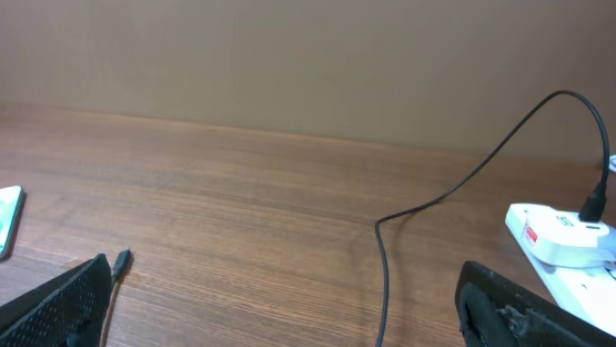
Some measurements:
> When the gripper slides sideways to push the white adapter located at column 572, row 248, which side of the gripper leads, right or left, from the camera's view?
Right.
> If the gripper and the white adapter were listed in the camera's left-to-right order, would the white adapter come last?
Yes.
